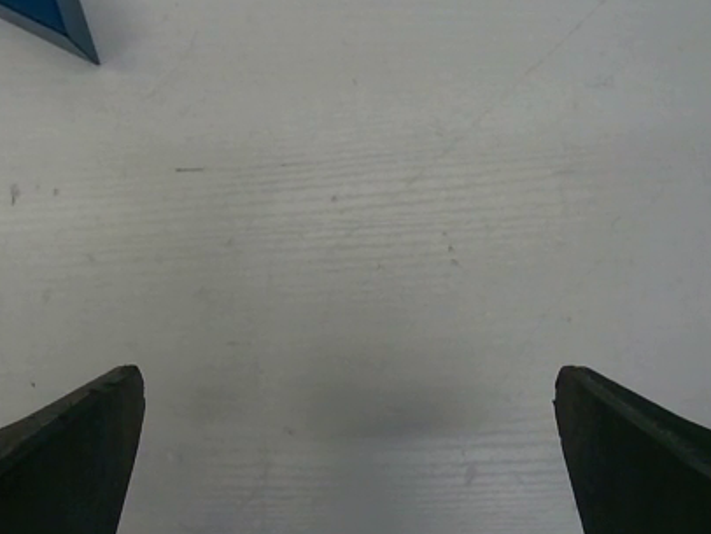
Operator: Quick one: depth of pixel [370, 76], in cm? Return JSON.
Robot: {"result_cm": 24.1}
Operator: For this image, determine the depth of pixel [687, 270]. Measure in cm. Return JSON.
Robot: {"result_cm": 23.7}
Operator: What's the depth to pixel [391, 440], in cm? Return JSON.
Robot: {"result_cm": 23.6}
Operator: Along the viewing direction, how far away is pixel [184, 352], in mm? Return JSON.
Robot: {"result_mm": 238}
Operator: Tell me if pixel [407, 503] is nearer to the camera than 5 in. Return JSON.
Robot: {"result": false}
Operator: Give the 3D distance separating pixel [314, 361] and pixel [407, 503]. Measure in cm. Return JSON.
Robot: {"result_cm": 5.8}
